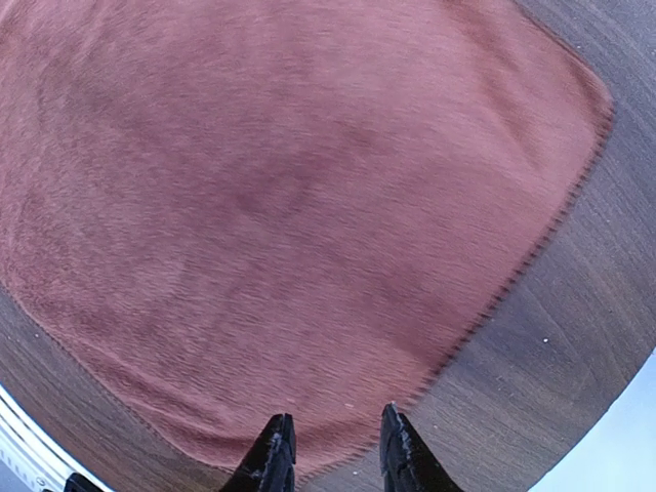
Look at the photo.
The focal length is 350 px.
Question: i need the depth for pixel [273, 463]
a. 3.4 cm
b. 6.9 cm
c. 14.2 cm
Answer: b

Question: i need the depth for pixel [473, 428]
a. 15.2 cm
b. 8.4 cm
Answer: a

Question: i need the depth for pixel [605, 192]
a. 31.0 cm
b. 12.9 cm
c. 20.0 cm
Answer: b

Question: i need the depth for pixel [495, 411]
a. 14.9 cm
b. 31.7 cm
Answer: a

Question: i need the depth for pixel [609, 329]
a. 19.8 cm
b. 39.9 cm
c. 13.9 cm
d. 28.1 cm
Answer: c

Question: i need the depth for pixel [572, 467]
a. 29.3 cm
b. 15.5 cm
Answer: b

